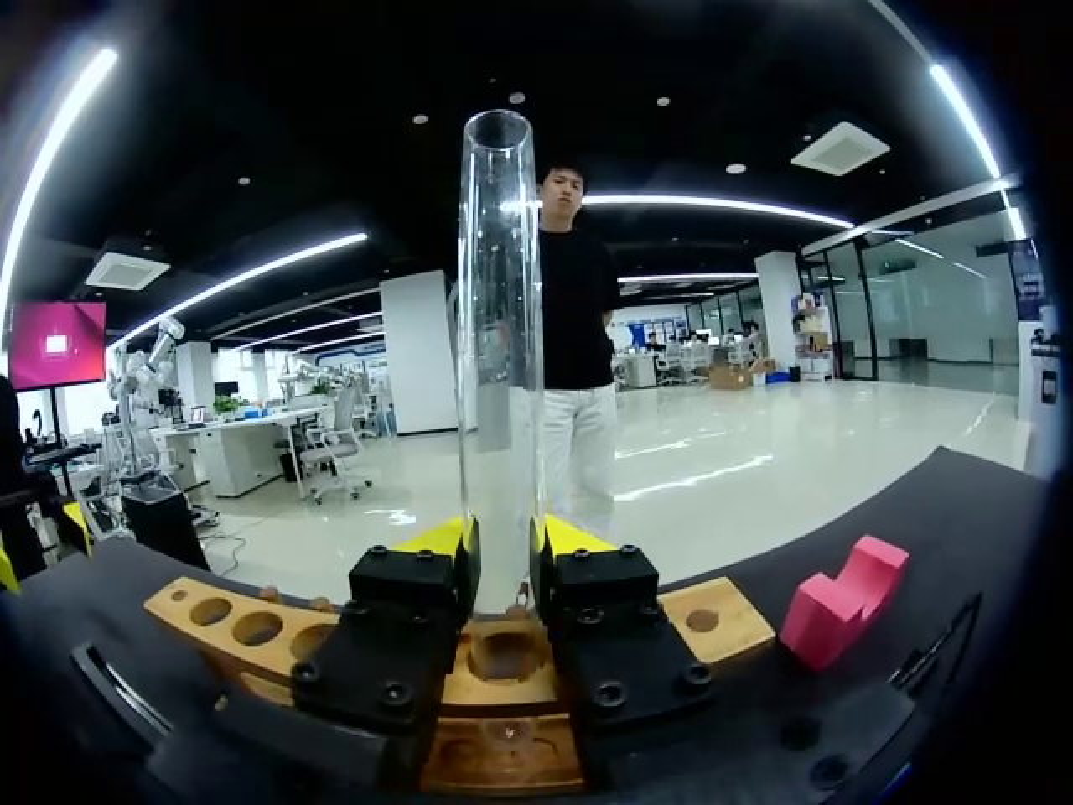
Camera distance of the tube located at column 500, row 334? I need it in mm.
87
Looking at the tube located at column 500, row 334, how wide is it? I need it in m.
0.021
